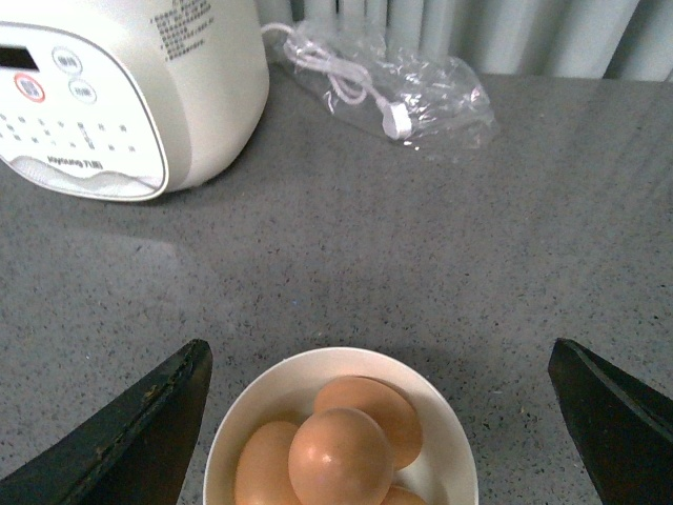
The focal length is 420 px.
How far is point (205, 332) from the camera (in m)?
0.276
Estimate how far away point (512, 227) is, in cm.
33.3
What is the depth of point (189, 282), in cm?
30.4
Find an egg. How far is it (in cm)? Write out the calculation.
Location: (340, 463)
Edges: (289, 456), (392, 456)
Apparent span = 392 - 289 = 103 px
Actual span ~ 4.0 cm
Depth = focal length * actual span / apparent span = 420 * 4.0 / 103 = 16.3 cm
